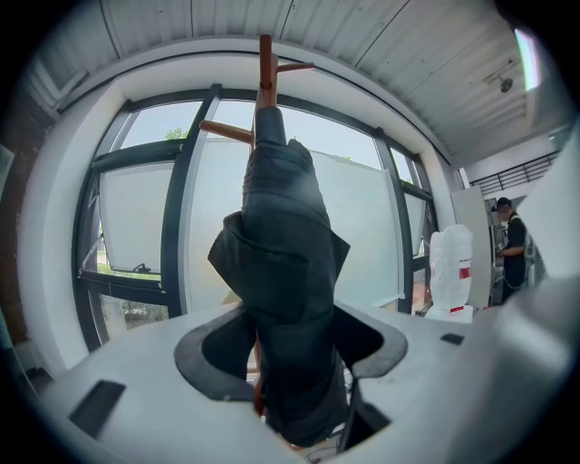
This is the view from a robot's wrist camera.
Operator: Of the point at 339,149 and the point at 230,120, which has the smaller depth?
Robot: the point at 230,120
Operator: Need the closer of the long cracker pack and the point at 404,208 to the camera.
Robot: not in frame
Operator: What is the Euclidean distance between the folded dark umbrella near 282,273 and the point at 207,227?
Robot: about 75.1 cm
